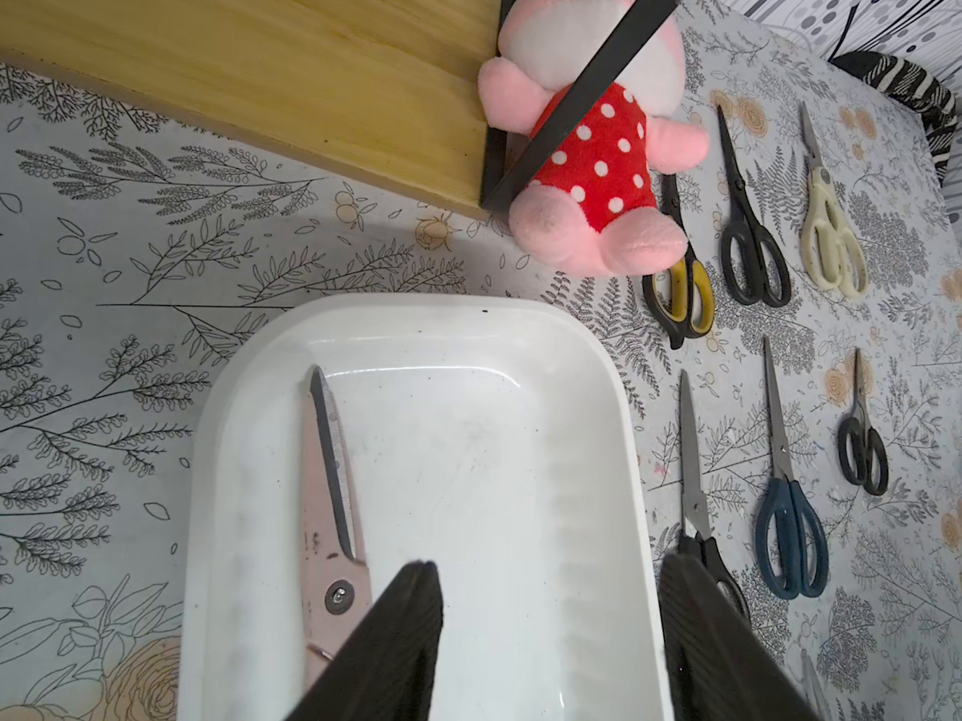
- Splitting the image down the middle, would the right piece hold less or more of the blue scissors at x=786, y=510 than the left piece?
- more
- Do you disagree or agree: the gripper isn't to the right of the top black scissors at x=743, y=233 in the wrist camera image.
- agree
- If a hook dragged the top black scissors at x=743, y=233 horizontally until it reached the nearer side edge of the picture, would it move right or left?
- right
